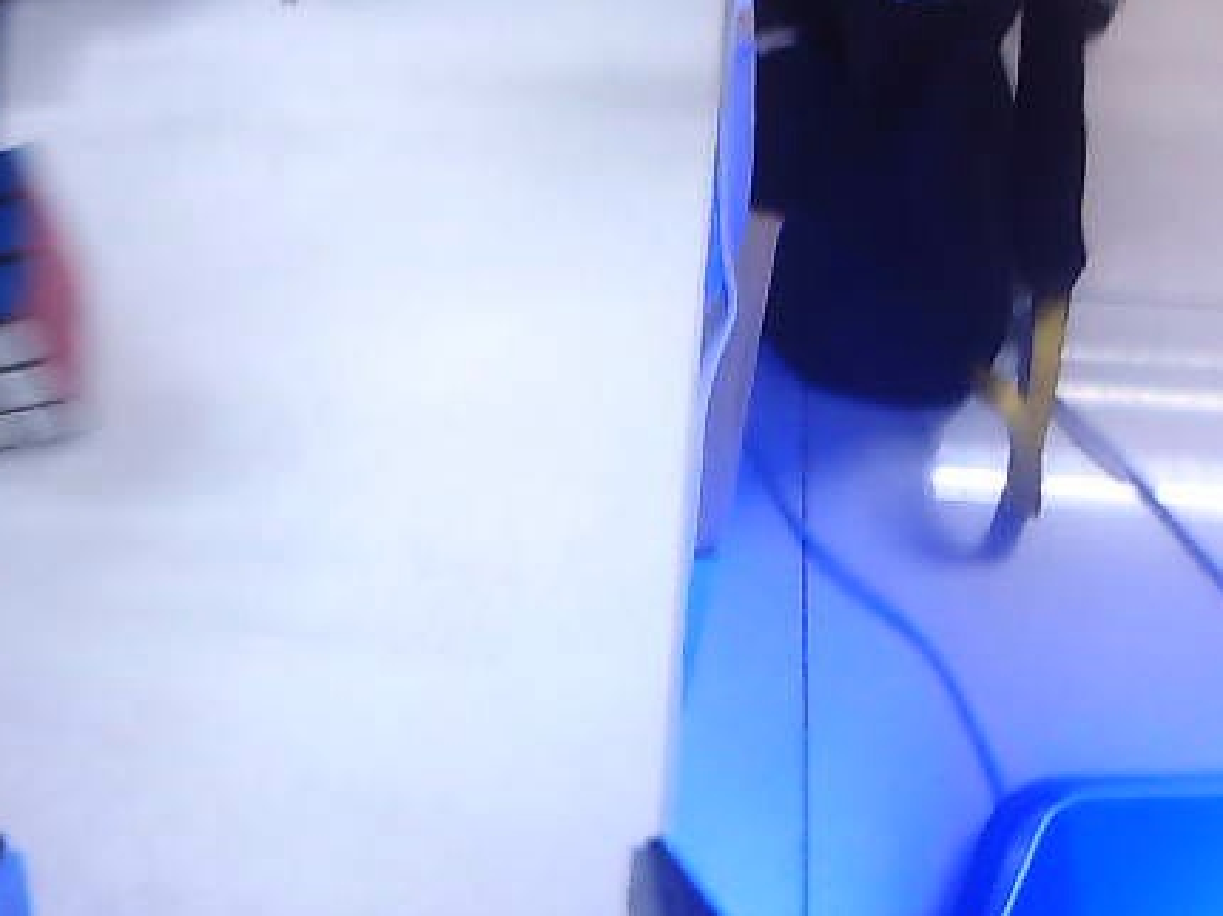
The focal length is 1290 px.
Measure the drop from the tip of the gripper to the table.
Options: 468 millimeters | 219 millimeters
219 millimeters
